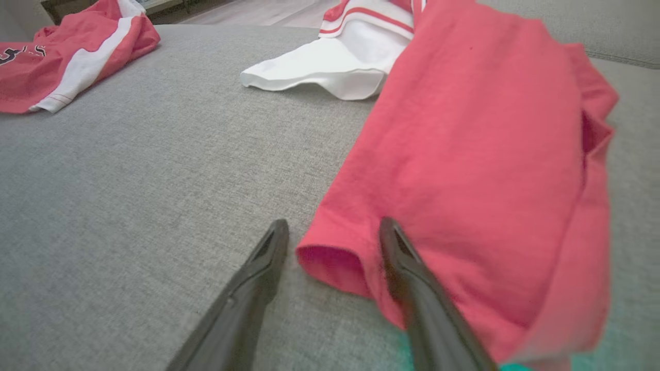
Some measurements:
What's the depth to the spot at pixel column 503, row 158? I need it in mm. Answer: 89 millimetres, roughly.
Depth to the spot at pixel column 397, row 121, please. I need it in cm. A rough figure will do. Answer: It's about 12 centimetres away.
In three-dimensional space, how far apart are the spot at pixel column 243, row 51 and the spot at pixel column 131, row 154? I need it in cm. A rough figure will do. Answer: Around 15 centimetres, point to point.
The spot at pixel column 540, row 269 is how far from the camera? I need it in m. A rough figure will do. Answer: The camera is 0.07 metres from the spot at pixel column 540, row 269.
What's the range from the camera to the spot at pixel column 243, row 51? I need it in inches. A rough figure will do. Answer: Roughly 9 inches from the viewpoint.
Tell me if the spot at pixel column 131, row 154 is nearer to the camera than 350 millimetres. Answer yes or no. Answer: yes
